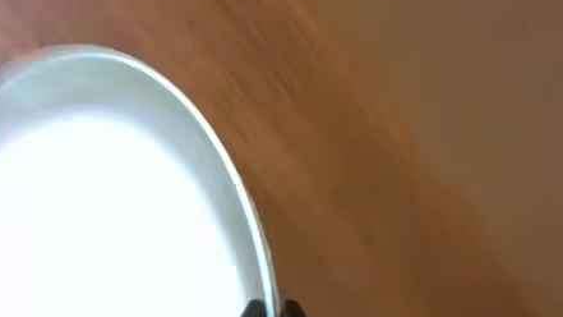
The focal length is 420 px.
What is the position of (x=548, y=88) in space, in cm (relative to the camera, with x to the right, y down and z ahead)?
(21.0, -5.5, 32.8)

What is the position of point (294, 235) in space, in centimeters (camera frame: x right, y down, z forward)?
(1.0, 5.9, 31.4)

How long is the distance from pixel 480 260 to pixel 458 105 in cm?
17.3

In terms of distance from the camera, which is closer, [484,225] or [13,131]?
[13,131]

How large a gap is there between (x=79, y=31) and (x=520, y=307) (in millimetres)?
500

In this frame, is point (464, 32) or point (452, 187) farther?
point (452, 187)

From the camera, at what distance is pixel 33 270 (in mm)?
125

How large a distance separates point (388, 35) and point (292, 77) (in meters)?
0.097

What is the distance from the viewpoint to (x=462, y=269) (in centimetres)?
41.7

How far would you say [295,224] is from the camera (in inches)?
12.52

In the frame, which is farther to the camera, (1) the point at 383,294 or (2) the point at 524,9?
(1) the point at 383,294

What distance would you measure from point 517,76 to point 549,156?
0.263 feet

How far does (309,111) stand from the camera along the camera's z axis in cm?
36.4

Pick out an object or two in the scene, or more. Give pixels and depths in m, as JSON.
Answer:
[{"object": "plate", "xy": [60, 233], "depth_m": 0.124}]

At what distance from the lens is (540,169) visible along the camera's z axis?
37.1 cm

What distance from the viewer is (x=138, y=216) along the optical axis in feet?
0.379

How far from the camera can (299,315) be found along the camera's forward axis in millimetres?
84

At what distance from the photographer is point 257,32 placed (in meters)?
0.358
